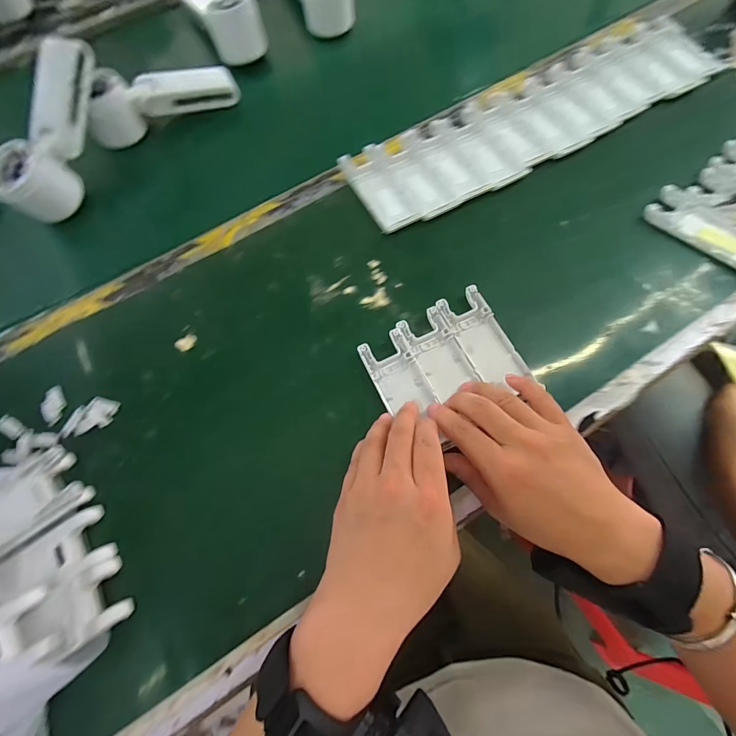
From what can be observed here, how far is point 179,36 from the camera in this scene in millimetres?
686

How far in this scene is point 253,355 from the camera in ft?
1.056

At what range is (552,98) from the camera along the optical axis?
0.416m

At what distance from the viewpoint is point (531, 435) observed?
238 mm

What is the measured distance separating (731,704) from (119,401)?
44.7 centimetres

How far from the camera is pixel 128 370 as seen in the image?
0.314 metres

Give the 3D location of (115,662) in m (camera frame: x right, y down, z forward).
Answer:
(-0.159, 0.185, 0.236)

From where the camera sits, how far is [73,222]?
40.4 centimetres

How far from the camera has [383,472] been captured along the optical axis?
9.10 inches

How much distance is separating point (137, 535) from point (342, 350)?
20.2 cm

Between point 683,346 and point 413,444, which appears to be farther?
point 683,346

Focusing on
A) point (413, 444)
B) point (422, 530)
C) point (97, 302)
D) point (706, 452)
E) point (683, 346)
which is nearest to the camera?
point (422, 530)

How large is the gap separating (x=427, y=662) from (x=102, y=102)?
2.024 feet

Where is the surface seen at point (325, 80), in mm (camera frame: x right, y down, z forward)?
(-61, -413, 539)

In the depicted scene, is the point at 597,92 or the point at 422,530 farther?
the point at 597,92

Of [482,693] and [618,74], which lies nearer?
[482,693]

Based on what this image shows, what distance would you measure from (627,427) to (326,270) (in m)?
0.404

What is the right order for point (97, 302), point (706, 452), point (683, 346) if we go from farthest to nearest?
point (706, 452)
point (97, 302)
point (683, 346)

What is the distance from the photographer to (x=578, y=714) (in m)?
0.272

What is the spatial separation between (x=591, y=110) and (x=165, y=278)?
479mm

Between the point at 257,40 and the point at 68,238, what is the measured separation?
1.083 feet

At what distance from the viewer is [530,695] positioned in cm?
28.0

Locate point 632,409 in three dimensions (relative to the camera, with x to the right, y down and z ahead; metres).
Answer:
(0.314, 0.049, 0.444)
